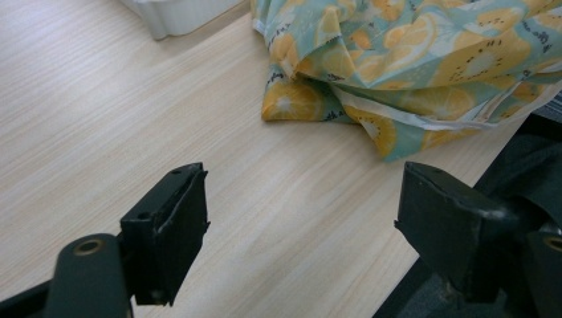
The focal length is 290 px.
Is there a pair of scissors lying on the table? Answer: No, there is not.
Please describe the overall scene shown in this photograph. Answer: The photograph shows a light wood-grain surface viewed from above, with two black gripper fingers entering from the lower left and lower right. A crumpled fabric item with a yellow fruit print on a pale blue-green background lies near the top right. Part of a white object is visible at the upper left, and dark material appears beyond the edge of the surface at the right.
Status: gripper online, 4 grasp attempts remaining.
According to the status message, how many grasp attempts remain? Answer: The status message states that 4 grasp attempts remain.
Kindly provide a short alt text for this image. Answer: An open black gripper above a pale wooden surface with a crumpled fruit-patterned fabric item.
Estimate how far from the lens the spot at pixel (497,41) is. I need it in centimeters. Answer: 12.9
